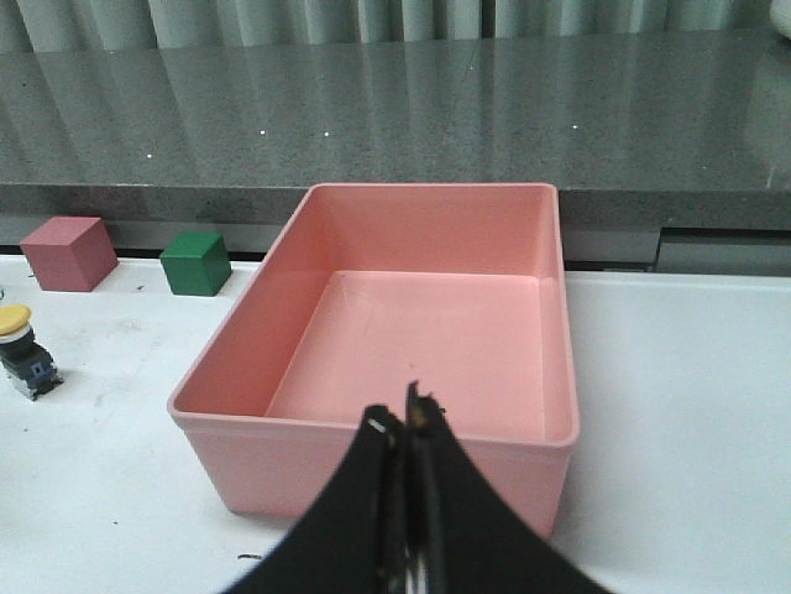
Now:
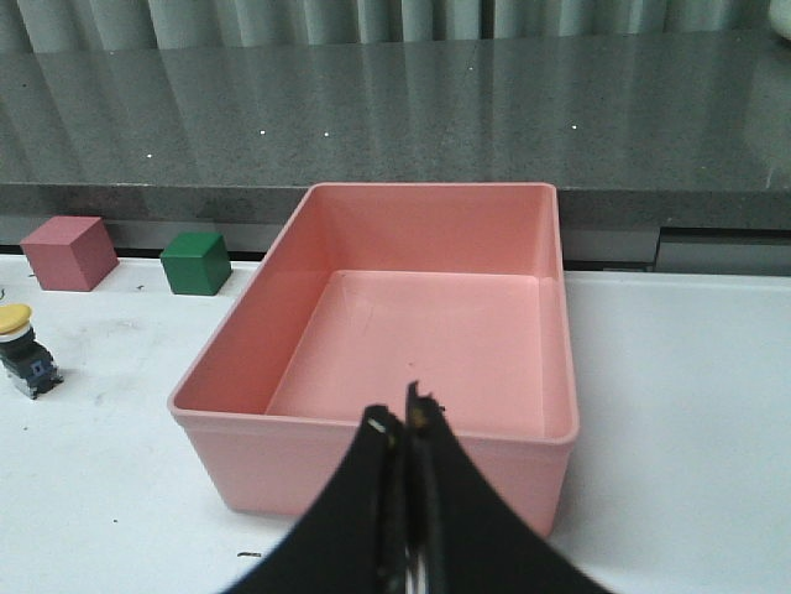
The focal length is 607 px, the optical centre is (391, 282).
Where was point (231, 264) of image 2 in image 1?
[231, 264]
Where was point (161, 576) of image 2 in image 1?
[161, 578]
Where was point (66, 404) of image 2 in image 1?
[66, 405]
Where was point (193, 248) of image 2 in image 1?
[193, 248]
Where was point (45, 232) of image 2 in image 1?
[44, 232]
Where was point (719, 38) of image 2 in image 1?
[721, 38]
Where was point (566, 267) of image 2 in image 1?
[567, 268]
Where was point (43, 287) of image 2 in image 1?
[43, 288]
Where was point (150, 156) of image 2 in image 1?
[150, 156]
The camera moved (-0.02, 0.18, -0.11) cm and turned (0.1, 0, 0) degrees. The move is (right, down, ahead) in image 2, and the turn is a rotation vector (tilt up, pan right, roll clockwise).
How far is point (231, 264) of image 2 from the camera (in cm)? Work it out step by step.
Match in image 1: (231, 264)
Lens distortion: small
Without the rotation = (231, 264) rotated by (-0.1, 0, 0) degrees = (231, 265)
Shift in y = 265 - 264 = 1 px, too small to triangulate
Depth ≈ 69.9 cm
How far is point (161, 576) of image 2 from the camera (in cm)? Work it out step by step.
Match in image 1: (161, 578)
Lens distortion: small
Without the rotation = (161, 578) rotated by (-0.1, 0, 0) degrees = (161, 579)
Shift in y = 579 - 576 = 3 px, too small to triangulate
Depth ≈ 38.6 cm
